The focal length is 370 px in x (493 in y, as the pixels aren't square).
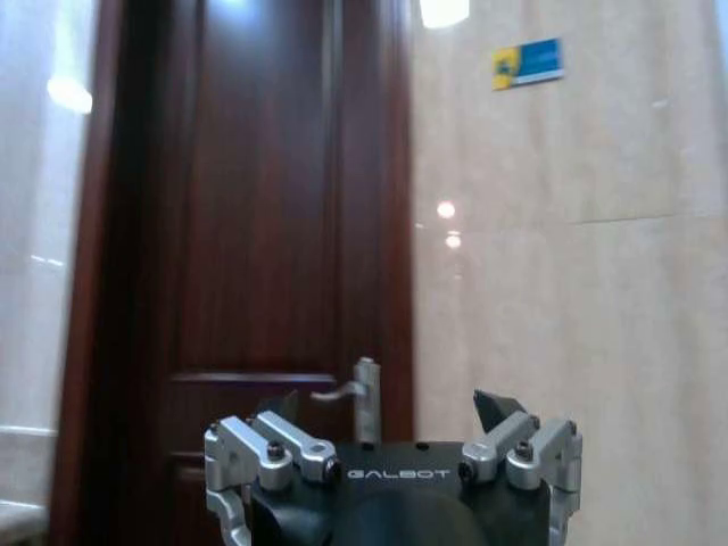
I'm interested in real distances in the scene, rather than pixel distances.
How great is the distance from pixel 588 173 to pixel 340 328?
537 mm

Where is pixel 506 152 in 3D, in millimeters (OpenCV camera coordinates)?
(263, -179, 702)

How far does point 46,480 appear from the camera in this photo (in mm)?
828

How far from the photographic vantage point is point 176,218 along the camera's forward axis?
38.53 inches

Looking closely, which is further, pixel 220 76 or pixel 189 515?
pixel 220 76

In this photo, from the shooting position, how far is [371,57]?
0.900 meters

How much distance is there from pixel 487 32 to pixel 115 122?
91.9cm

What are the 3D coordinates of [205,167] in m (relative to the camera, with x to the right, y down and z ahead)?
(-0.433, -0.220, 0.980)

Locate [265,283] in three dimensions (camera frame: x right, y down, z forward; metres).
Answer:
(-0.248, 0.010, 0.893)

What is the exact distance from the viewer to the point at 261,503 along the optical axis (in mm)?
120

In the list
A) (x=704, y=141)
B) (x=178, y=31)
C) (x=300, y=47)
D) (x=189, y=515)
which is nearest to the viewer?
(x=704, y=141)

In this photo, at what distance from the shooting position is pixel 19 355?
91.5 cm

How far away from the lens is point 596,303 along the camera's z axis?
0.630m

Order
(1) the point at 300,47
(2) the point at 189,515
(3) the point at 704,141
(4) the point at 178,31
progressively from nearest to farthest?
1. (3) the point at 704,141
2. (2) the point at 189,515
3. (1) the point at 300,47
4. (4) the point at 178,31

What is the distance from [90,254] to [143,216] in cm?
15.8

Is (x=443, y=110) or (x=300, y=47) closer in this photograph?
(x=443, y=110)

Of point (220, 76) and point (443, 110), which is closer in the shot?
point (443, 110)

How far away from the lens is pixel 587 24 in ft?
2.292

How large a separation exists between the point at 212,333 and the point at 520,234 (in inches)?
28.43

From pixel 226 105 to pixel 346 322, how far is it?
559 millimetres

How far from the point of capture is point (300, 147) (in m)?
0.917

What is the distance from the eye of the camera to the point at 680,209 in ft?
2.037

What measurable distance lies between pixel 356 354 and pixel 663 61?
0.709 metres
